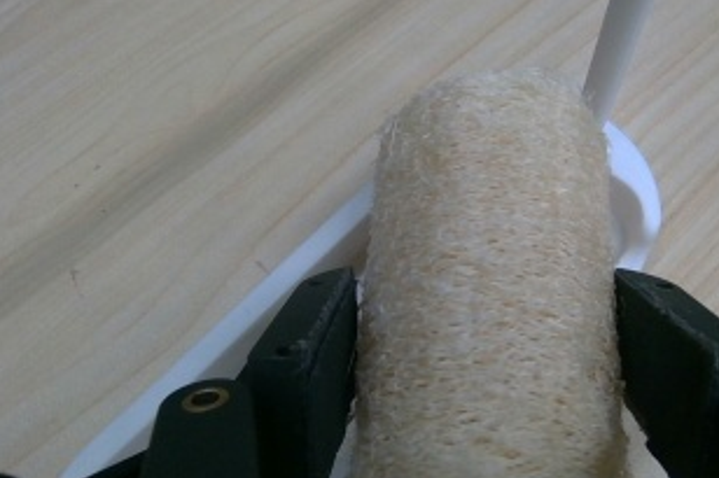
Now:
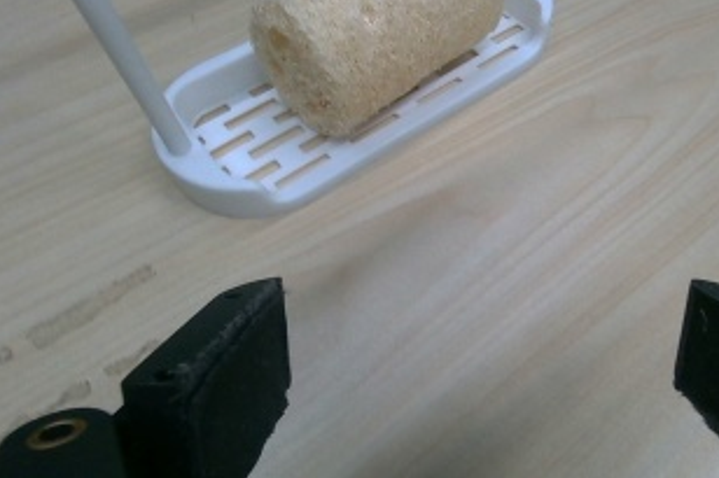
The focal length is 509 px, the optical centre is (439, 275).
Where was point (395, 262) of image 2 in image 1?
out of view
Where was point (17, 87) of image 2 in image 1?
out of view
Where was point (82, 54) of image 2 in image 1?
out of view
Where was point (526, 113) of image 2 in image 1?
hidden
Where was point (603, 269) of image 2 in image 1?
out of view
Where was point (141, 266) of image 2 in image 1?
out of view
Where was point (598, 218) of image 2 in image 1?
out of view
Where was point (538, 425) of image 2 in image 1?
out of view
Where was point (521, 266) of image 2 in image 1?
out of view
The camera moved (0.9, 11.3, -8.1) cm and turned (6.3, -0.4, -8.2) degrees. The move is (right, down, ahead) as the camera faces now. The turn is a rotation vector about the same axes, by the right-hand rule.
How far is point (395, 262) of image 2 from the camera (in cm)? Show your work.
In image 1: out of view, so can't triangulate
Depth: about 16.6 cm
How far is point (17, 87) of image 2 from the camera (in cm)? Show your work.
In image 1: out of view, so can't triangulate
Depth: about 19.8 cm
